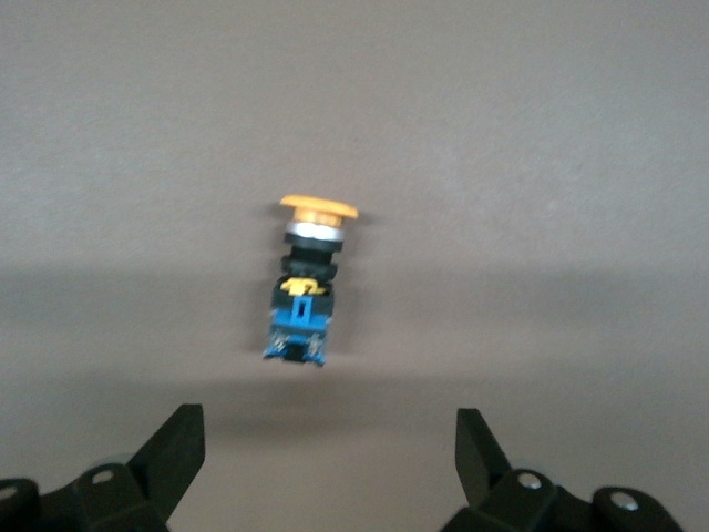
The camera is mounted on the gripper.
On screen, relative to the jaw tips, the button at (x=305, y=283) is higher.
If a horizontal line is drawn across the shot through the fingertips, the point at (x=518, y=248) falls above it.
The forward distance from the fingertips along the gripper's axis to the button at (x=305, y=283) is 3.6 cm.
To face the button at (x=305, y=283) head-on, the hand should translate 1.4 cm to the left and 5.4 cm up.
